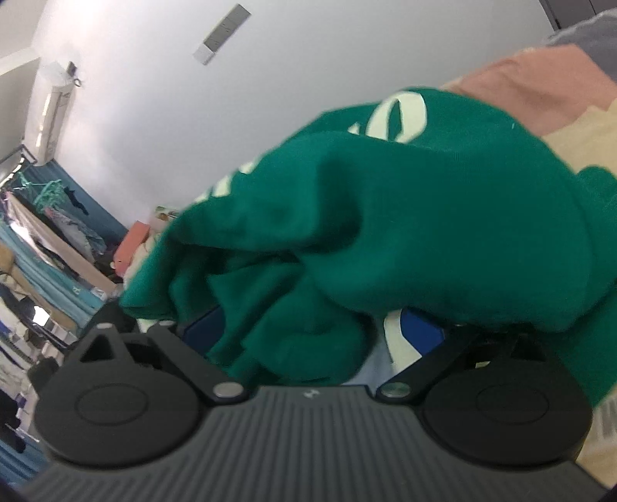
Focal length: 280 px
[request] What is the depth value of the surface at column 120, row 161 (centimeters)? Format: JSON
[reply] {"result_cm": 149.8}
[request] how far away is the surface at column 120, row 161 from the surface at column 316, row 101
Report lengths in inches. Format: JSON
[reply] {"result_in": 50.8}
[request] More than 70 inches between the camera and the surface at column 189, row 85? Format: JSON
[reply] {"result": false}
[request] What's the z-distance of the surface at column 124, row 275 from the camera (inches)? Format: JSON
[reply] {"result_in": 60.2}
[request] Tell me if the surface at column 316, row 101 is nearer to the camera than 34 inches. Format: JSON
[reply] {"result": false}
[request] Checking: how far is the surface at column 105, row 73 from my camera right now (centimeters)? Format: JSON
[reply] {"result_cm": 109.3}
